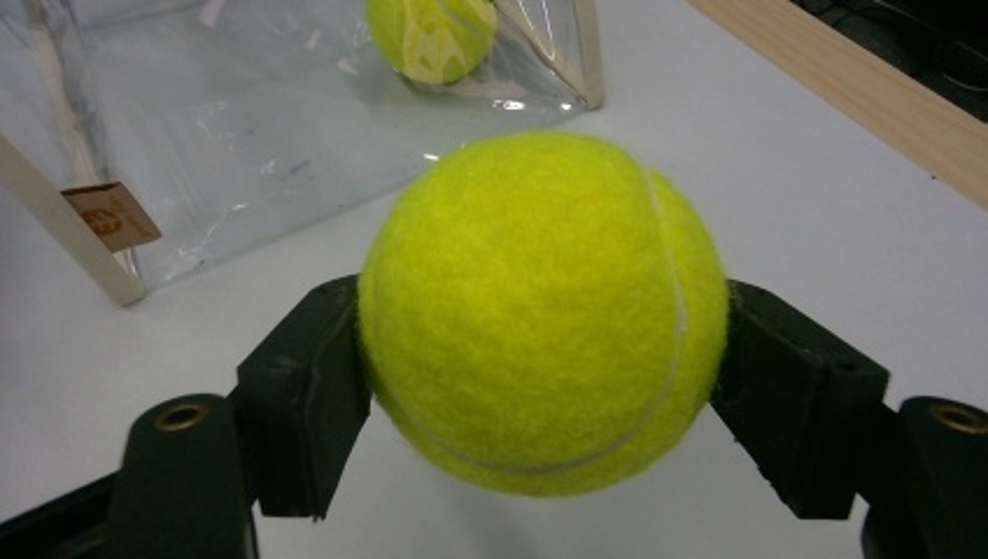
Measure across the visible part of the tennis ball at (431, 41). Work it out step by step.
Actual size ≈ 5.8 cm
Edges: (376, 41), (490, 41)
Size in pixels = 490 - 376 = 114 px
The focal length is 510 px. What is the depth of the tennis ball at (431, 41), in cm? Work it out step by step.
Distance = focal length · actual size / size in pixels = 510 · 5.8 / 114 = 25.9 cm
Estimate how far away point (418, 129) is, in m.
0.264
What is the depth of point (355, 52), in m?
0.295
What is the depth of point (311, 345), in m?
0.070
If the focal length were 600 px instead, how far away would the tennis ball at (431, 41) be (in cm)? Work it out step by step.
Distance = focal length · actual size / size in pixels = 600 · 5.8 / 114 = 30.5 cm
